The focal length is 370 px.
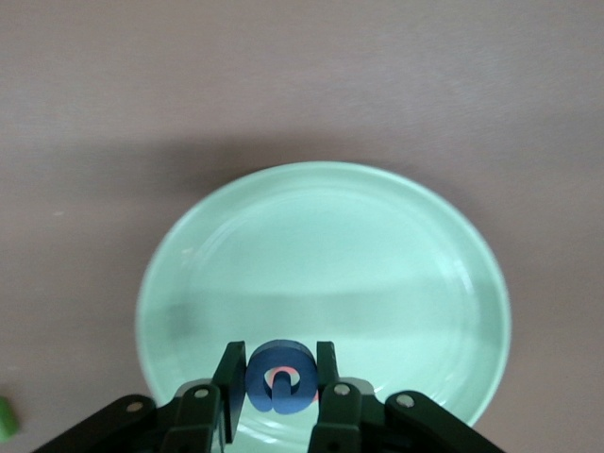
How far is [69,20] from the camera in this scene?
18.4cm

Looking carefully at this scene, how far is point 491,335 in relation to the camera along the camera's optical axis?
0.196 m

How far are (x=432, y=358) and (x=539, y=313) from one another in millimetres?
68

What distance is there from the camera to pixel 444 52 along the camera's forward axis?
0.592 ft

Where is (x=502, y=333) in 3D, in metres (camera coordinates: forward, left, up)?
(0.190, -0.104, -0.055)

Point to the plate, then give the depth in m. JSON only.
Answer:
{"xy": [330, 246], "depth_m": 0.204}

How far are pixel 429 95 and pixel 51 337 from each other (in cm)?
26.9

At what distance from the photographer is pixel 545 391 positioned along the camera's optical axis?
0.227 m

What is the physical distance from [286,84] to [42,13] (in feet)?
0.421

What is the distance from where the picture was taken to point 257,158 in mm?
197

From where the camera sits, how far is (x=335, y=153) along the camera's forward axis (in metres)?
0.195

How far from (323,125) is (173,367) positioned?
0.532ft

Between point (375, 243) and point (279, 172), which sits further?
point (375, 243)

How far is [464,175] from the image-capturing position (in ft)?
0.641

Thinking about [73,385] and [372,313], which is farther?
[73,385]

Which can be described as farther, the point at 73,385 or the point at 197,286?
the point at 73,385

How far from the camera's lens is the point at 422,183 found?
0.197 meters

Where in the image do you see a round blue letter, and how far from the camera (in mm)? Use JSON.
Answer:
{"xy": [260, 382], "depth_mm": 145}

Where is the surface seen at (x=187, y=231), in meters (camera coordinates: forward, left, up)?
(0.185, 0.059, -0.002)

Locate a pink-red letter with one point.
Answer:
(316,396)
